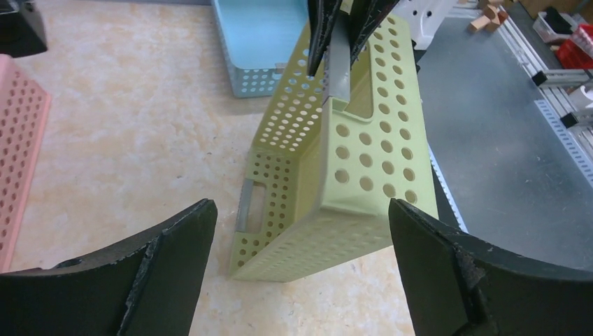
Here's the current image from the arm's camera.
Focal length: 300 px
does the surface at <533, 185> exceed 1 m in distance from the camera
no

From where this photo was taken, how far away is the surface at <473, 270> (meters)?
about 0.075 m

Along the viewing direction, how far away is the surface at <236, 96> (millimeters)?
about 512 mm

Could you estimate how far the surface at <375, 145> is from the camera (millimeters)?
about 178 mm

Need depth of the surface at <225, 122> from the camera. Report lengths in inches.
about 19.4 in

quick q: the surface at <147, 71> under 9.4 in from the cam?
no

